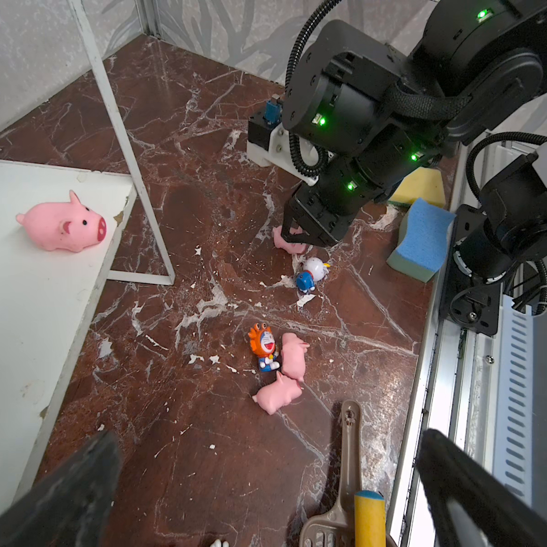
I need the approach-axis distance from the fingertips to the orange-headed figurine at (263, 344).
about 8.2 in
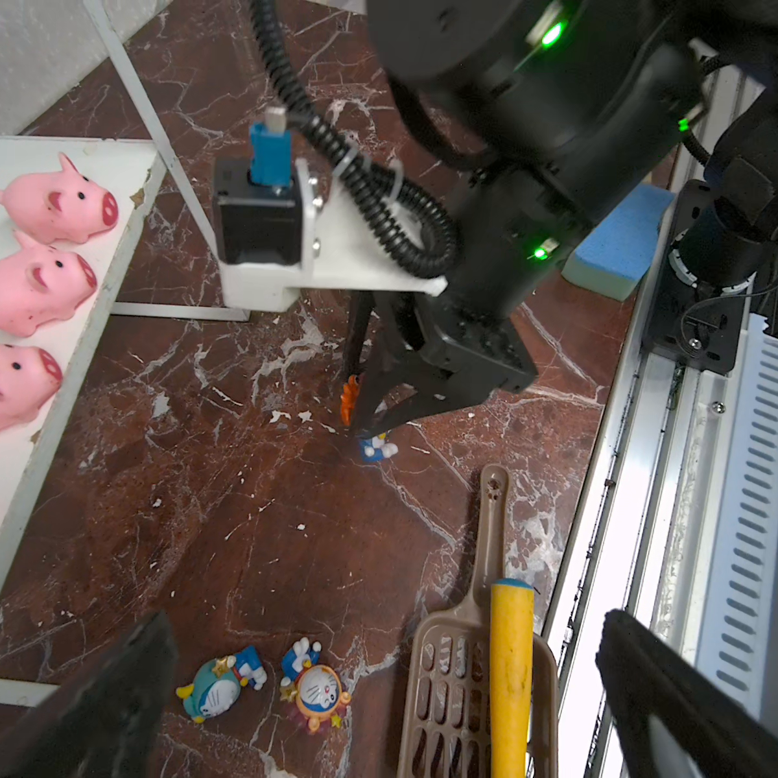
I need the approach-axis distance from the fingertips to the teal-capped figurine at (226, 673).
about 4.2 in
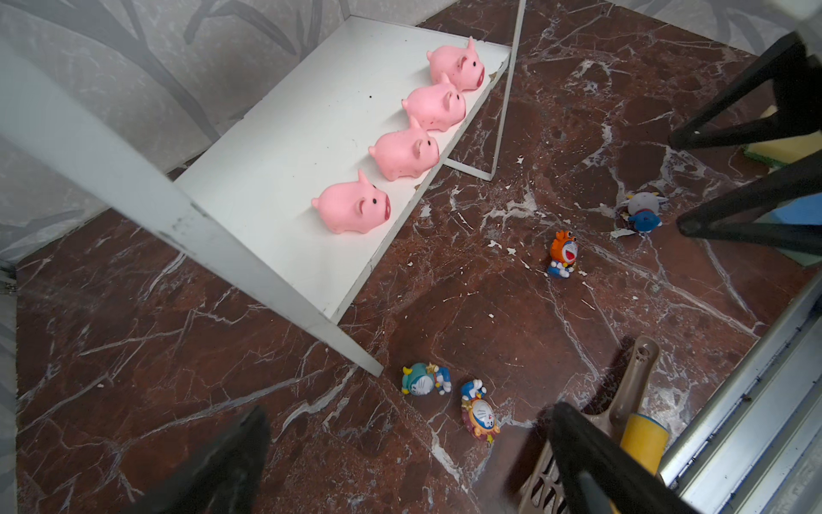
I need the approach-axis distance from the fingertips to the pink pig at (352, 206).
about 4.6 in
